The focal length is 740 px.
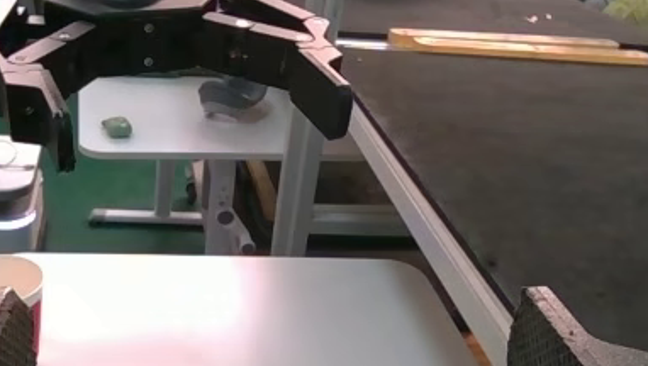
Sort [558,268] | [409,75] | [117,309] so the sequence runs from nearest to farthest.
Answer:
[558,268] < [117,309] < [409,75]

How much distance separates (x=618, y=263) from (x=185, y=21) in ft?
1.531

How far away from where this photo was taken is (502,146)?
0.867m

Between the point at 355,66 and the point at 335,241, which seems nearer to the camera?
the point at 355,66

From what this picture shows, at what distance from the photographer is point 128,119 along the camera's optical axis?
59.92 inches

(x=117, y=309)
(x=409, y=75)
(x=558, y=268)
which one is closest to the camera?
(x=558, y=268)

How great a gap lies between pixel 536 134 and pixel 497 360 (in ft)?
1.380

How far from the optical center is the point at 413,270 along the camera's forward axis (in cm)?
103.3

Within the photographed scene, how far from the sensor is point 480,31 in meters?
1.379

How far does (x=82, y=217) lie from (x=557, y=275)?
2.307 m

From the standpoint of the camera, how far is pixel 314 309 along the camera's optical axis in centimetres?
91.9

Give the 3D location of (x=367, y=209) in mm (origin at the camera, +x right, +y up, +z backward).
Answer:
(73, -49, -1349)

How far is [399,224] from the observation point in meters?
1.355

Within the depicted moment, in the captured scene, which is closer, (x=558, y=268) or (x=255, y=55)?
(x=255, y=55)

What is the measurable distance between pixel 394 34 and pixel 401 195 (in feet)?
1.770

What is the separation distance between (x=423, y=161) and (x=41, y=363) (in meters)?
0.460

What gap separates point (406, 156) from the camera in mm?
802

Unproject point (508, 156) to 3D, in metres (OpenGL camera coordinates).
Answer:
(0.196, 0.026, -0.847)

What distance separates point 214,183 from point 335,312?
740 millimetres

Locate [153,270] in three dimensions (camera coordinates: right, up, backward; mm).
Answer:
(-224, -114, -950)

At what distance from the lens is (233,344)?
83.2cm

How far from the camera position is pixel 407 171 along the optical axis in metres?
0.775

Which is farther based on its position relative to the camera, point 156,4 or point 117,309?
point 117,309
